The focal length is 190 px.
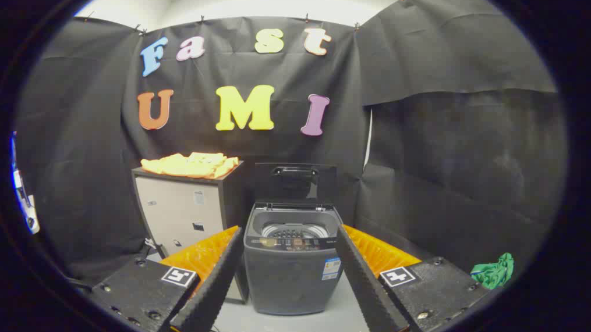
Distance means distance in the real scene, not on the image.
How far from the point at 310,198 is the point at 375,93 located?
762 millimetres

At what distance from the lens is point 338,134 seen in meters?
1.155

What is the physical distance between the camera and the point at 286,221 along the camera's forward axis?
0.795 meters

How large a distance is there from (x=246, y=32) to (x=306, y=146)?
1.011 meters

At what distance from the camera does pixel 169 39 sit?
2.599 ft

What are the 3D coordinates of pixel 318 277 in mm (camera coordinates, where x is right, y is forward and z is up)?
(79, 532, -441)

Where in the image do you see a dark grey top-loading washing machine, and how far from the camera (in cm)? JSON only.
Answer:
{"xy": [292, 261], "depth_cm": 51.1}

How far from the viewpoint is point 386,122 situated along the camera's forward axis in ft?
3.069

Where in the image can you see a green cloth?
[492, 272]

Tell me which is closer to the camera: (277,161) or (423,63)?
(423,63)

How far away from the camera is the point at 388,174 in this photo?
93.6 cm

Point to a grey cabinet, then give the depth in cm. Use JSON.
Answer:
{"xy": [184, 212], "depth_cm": 55.7}

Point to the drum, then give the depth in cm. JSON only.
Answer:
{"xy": [293, 230], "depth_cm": 77.7}

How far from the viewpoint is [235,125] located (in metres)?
1.076

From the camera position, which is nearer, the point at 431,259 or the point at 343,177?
the point at 431,259

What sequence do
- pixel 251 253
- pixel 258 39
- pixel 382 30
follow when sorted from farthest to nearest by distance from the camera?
pixel 258 39 > pixel 382 30 > pixel 251 253

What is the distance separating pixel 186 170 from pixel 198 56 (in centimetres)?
95.3

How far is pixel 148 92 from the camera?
897mm

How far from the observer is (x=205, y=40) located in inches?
34.16

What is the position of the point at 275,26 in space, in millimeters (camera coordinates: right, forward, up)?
(-132, 919, 1086)

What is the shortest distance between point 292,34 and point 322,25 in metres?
0.259
